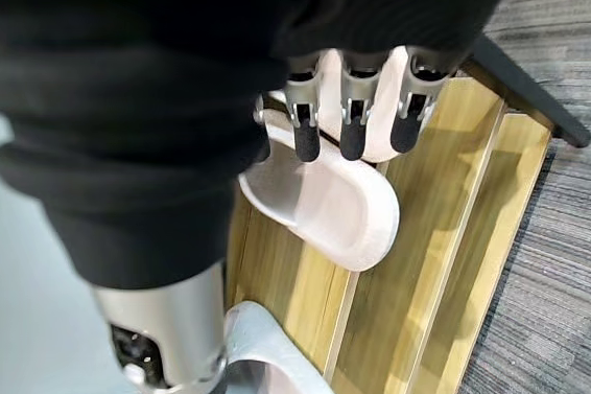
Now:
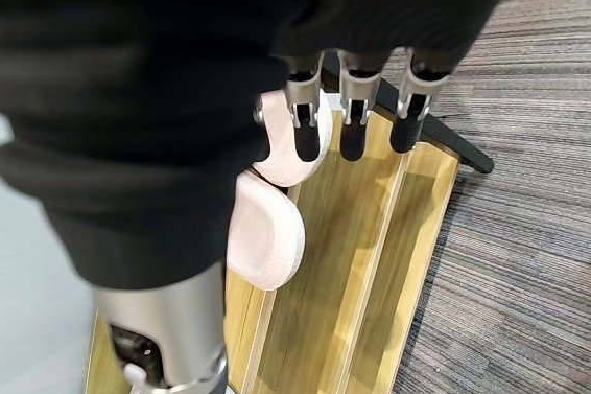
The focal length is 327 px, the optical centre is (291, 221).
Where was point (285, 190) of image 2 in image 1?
[375, 166]
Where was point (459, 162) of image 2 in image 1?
[552, 135]
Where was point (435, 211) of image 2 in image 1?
[520, 191]
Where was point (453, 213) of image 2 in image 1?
[538, 194]
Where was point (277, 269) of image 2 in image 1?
[369, 248]
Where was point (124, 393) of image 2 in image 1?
hidden
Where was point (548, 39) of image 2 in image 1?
out of view
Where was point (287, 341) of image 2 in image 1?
[354, 323]
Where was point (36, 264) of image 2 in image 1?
hidden
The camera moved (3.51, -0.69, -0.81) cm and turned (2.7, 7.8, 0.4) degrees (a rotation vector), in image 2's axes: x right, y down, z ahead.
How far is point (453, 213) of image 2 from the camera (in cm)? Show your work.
Match in image 1: (538, 194)
Lens distortion: small
Without the rotation = (538, 194) rotated by (-2.7, -7.8, -0.4) degrees = (474, 210)
Disparity in x = 474 − 453 = 21 px
Pixels from centre = 474 − 291 = 183 px
Depth = (focal length × move right − pixels from centre × move ahead) / disparity = (327 × 3.51 − 183 × (-0.81)) / 21 = (1147.77 − (-148.23)) / 21 = 1296 / 21 = 61.7 cm
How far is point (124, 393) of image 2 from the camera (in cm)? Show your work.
Match in image 1: hidden, so can't triangulate
Depth by eye ≈ 44.6 cm
